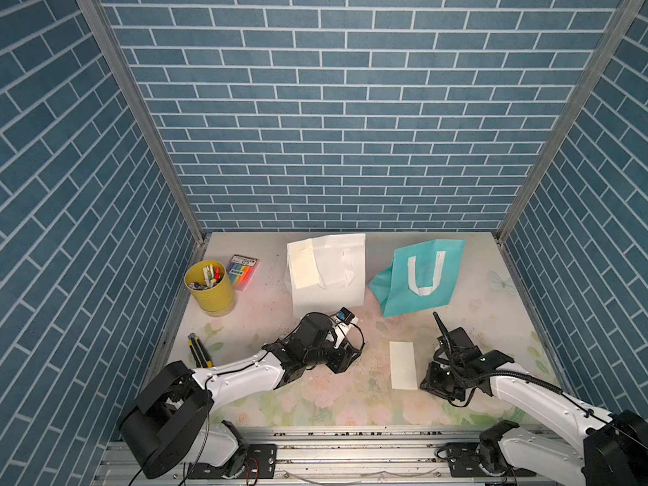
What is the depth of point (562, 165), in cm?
95.0
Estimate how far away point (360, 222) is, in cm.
123.9
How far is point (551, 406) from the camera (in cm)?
49.8
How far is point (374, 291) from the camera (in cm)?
104.0
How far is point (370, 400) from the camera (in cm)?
84.8
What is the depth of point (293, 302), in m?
0.936
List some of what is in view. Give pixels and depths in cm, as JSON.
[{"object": "colourful sticky notes pack", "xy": [241, 269], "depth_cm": 111.0}]
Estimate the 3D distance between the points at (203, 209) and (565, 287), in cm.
122.3
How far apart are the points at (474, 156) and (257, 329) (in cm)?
87.7
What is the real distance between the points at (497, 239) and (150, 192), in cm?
124.6
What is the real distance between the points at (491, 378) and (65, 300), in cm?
86.0
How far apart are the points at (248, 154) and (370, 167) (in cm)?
39.3
